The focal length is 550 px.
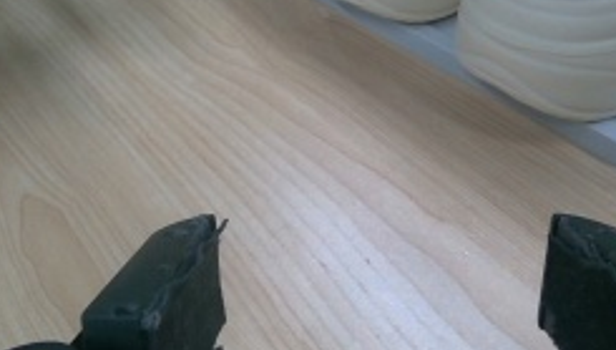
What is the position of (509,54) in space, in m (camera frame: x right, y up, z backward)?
(0.075, 0.045, -0.203)

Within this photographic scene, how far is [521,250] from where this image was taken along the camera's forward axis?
0.200 m

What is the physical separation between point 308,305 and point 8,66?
0.244m

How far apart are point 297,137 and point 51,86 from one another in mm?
151

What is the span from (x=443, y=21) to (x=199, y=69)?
12.8cm

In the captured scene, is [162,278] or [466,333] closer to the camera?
[162,278]

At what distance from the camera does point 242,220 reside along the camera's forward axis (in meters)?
0.233

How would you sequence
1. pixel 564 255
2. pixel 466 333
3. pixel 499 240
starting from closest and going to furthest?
pixel 564 255 < pixel 466 333 < pixel 499 240

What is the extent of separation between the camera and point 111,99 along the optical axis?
29.7 centimetres

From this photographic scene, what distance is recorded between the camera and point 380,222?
0.721 ft

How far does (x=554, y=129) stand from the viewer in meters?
0.229

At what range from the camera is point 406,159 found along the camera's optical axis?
23.7cm

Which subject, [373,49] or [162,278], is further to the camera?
[373,49]

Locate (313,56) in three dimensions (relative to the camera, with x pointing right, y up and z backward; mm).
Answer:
(3, 61, -290)

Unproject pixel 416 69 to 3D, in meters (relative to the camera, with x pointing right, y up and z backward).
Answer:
(0.053, 0.051, -0.270)

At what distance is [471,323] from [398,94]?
4.67 inches

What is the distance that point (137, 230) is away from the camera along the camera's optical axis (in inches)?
9.48

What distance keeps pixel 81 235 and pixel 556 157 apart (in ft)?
0.679

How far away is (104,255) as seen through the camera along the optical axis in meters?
0.236

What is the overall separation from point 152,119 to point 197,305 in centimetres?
21.3

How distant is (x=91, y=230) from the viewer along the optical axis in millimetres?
246

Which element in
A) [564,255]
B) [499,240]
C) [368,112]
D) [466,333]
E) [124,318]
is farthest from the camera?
[368,112]

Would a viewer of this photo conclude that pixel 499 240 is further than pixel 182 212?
No
